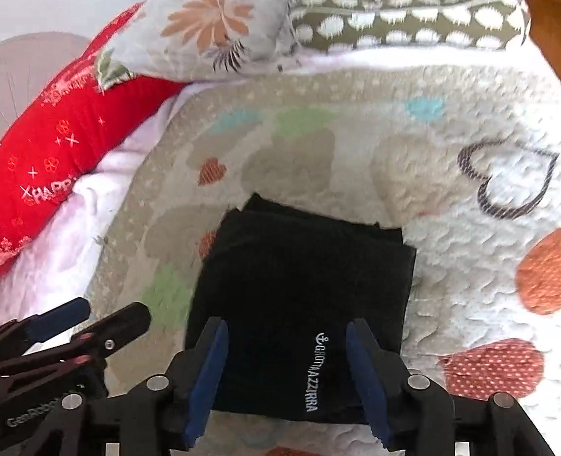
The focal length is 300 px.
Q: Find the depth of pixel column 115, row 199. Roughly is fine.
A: 0.53 m.
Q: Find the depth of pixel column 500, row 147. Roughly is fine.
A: 0.26 m.
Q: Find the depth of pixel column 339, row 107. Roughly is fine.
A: 0.39 m.
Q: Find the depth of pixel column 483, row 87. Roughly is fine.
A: 0.31 m.
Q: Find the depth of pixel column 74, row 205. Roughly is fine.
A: 0.62 m.
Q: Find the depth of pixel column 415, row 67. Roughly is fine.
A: 0.38 m.
